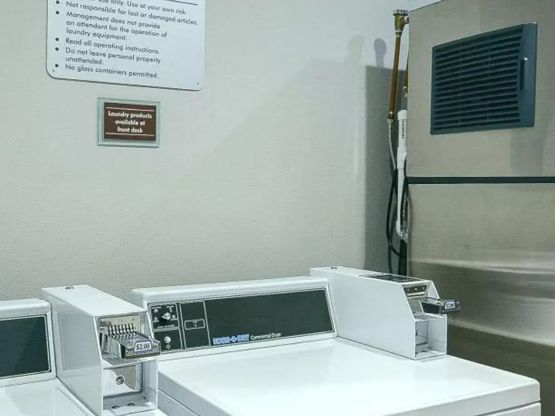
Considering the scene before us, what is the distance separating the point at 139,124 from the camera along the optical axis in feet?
6.36

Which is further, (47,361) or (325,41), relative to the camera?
(325,41)

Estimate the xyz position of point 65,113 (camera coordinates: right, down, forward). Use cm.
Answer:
(-53, -23, 185)

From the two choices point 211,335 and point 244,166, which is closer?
point 211,335

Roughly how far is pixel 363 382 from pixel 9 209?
0.96 meters

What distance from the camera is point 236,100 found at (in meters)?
2.10

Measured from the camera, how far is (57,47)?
184 centimetres

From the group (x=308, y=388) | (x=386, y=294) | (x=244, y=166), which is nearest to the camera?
(x=308, y=388)

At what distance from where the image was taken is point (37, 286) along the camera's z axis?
1.80 m

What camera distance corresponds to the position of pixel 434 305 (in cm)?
171

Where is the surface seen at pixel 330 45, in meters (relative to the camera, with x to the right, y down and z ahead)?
(0.17, -0.49, 2.28)

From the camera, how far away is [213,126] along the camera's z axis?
6.75ft

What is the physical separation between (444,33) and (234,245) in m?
0.84

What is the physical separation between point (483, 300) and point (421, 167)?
444mm

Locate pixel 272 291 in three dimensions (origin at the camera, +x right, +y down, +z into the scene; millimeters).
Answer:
(-12, 220, 1862)

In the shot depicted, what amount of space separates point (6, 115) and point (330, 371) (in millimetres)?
984

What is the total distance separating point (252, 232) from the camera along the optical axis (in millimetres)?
2117

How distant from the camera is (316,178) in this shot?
2242mm

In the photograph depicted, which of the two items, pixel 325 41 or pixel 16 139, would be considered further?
pixel 325 41

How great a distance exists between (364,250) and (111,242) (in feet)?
2.77

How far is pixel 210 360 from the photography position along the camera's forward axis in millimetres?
1683

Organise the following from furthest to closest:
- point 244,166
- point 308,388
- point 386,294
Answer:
1. point 244,166
2. point 386,294
3. point 308,388

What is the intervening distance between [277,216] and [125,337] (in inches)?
37.1
